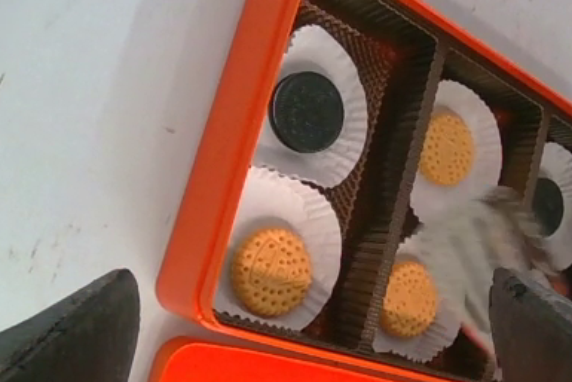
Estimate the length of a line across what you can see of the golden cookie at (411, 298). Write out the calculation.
Real span ≈ 4.8 cm
Endpoints: (404, 338), (418, 263)
Apparent span = √((418 − 404)² + (338 − 263)²) = 76 px
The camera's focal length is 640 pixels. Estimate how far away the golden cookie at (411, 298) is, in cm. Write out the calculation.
Distance = focal length × real span ÷ apparent span = 640 × 4.8 ÷ 76 = 40.4 cm
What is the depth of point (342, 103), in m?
0.370
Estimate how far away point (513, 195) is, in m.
0.428
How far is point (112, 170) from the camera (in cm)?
31.4
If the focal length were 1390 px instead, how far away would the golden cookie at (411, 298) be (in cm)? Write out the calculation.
Distance = focal length × real span ÷ apparent span = 1390 × 4.8 ÷ 76 = 87.8 cm
